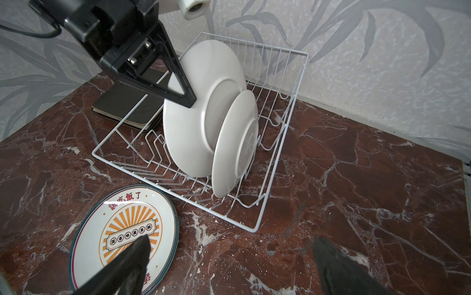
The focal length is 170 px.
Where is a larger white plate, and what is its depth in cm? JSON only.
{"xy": [194, 115], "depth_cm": 21.5}
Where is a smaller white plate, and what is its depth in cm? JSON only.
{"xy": [235, 142], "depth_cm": 25.5}
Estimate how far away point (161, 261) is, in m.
0.306
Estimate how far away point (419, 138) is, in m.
0.462
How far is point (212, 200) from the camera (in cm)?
38.0
